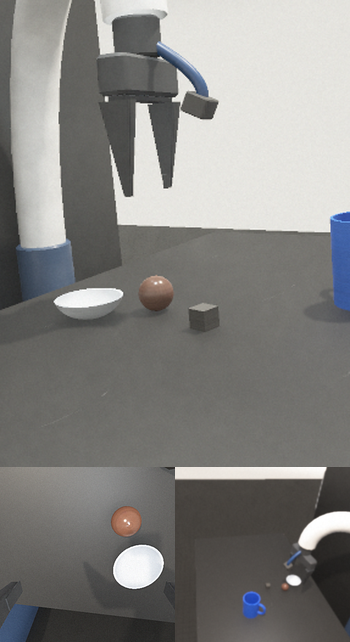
> What's the camera's distance to the spot at (43, 472)? No need to be exact.
approx. 18 centimeters
> Distance of the bowl at (138, 566) from the lens? No need to be exact.
approx. 24 centimeters
> Tell me the depth offset from the ball at (126, 521) to the spot at (110, 544). No need to be exact.
approx. 5 centimeters
> Is it more than 50 centimeters from the camera to the spot at (43, 491)? True or false?
false
> Taking the spot at (159, 467) as the reference, how far behind it is the spot at (54, 601) in depth? No need to be exact.
approx. 9 centimeters
> The spot at (58, 543) — depth? No need to be exact.
approx. 23 centimeters
